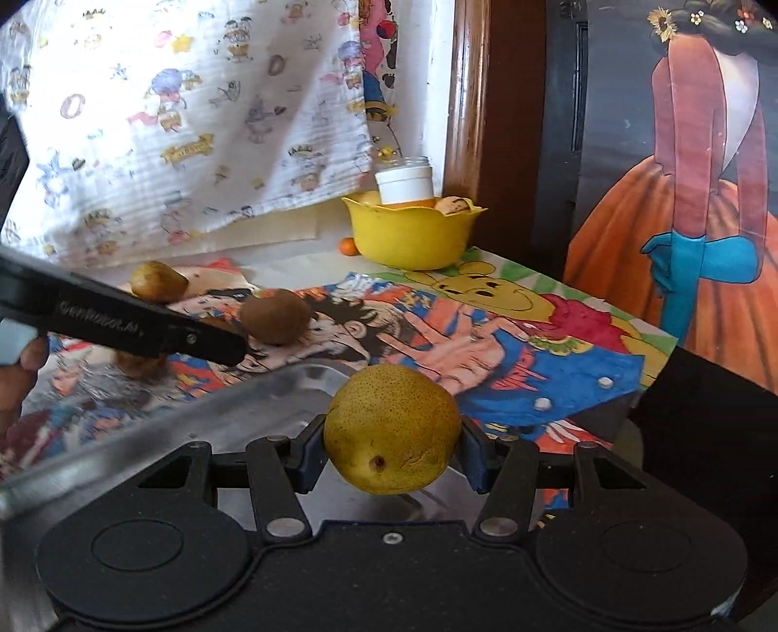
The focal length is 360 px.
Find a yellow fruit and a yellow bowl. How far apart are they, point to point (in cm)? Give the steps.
Yellow fruit: at (393, 426), depth ≈ 11.0 cm
Yellow bowl: at (412, 237), depth ≈ 48.0 cm
Difference in the image plane ≈ 16.2 cm
Depth difference = 48.0 - 11.0 = 37.0 cm
Total distance = √(difference in the image plane² + depth difference²) = √(16.2² + 37.0²) = 40.4 cm
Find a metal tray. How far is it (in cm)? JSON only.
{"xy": [276, 402], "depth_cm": 24.6}
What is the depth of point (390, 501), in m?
0.175
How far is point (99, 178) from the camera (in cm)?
29.0
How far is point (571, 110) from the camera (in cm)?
58.9
